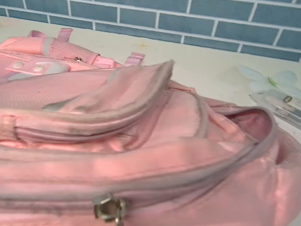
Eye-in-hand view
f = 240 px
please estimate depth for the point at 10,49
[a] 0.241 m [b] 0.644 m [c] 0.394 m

c

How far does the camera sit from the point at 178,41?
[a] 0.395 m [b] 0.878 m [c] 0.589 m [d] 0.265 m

c

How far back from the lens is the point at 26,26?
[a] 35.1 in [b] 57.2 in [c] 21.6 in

c

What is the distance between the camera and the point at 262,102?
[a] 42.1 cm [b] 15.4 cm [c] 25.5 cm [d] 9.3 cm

a

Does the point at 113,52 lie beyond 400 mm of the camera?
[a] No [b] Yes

b

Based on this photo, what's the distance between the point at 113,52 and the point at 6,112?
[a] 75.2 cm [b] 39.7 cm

b

